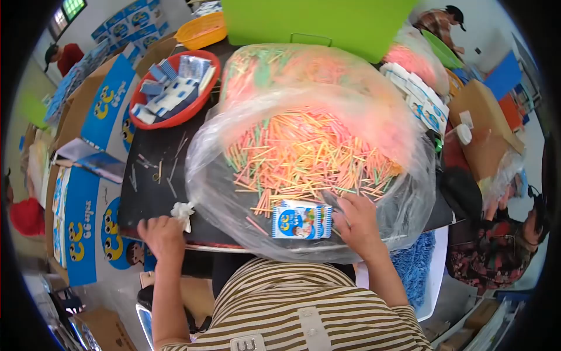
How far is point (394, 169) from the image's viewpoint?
0.43m

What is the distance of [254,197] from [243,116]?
193mm

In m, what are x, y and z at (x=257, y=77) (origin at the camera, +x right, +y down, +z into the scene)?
(-0.055, -0.230, 0.385)

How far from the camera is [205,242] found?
1.217ft

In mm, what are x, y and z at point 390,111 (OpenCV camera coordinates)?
(279, -162, 380)

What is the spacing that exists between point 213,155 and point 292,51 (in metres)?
0.34

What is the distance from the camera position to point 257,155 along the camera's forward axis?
0.40m

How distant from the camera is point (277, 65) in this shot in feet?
1.26

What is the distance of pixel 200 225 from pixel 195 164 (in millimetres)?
161

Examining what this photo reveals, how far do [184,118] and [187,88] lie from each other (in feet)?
0.33

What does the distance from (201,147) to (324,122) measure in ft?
0.92

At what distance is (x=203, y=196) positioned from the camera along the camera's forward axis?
34.3 cm

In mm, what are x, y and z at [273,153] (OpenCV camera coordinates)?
(-18, -50, 415)

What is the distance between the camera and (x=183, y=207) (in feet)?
1.20

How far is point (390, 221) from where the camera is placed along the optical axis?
0.40 meters

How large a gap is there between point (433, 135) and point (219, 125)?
611 mm

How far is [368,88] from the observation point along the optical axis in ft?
1.34

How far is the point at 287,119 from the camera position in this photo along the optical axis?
41.1 centimetres
